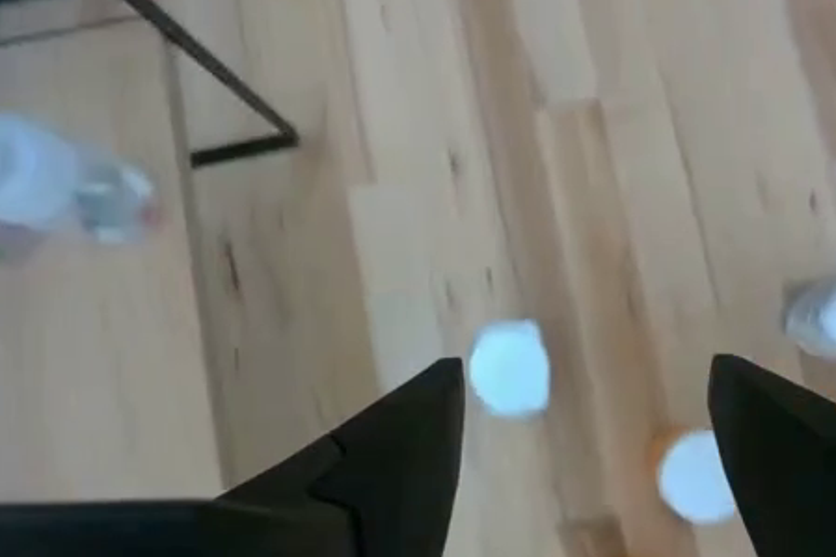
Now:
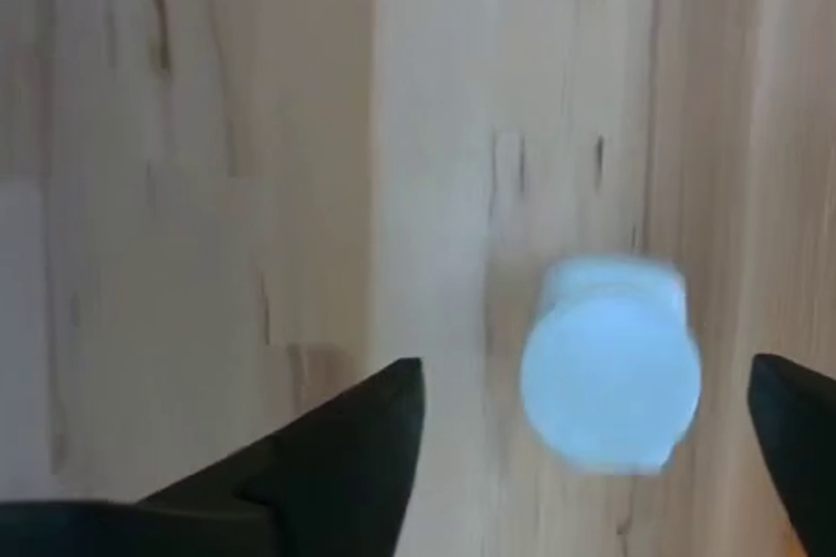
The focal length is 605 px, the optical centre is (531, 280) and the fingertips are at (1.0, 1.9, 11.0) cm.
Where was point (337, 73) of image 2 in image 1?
[339, 270]
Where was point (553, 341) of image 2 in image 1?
[482, 357]
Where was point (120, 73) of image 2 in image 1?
[209, 295]
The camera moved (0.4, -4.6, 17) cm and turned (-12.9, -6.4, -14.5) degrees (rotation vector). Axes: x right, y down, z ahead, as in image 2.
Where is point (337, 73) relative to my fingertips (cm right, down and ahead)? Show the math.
In image 1: (339, 270)
Lens distortion: small
Corrected for the turn = (339, 270) rotated by (12.9, 6.4, 14.5) degrees = (431, 94)
Disparity in x = 431 - 337 = 94 px
Pixels from centre = 431 - 531 = -100 px
Depth = (focal length * move right - pixels from centre * move ahead) / disparity = (605 * 0.4 - (-100) * 17) / 94 = (242 - (-1700)) / 94 = 1942 / 94 = 20.7 cm
Right of the camera = (x - centre x) * depth / focal length = (337 - 531) * 20.7 / 605 = -6.6 cm
Down from the camera = (y - centre y) * depth / focal length = (73 - 280) * 20.7 / 605 = -7.1 cm
Offset = (right, down, depth) - fingertips = (-6.6, -7.1, 20.7) - (1.0, 1.9, 11.0) = (-7.6, -9.0, 9.7) cm
Would the fingertips close on that exact spot? no
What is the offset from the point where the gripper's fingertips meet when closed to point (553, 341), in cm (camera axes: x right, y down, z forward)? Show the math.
In image 1: (482, 357)
Lens distortion: small
Corrected for the turn = (482, 357) rotated by (12.9, 6.4, 14.5) degrees = (549, 215)
Disparity in y = 215 - 341 = -126 px
Pixels from centre = 215 - 280 = -65 px
Depth = (focal length * move down - pixels from centre * move ahead) / disparity = (605 * (-4.6) - (-65) * 17) / (-126) = (-2783 - (-1105)) / (-126) = -1678 / (-126) = 13.3 cm
Right of the camera = (x - centre x) * depth / focal length = (553 - 531) * 13.3 / 605 = 0.5 cm
Down from the camera = (y - centre y) * depth / focal length = (341 - 280) * 13.3 / 605 = 1.3 cm
Offset = (right, down, depth) - fingertips = (0.5, 1.3, 13.3) - (1.0, 1.9, 11.0) = (-0.5, -0.6, 2.3) cm
Would the fingertips close on that exact spot? no
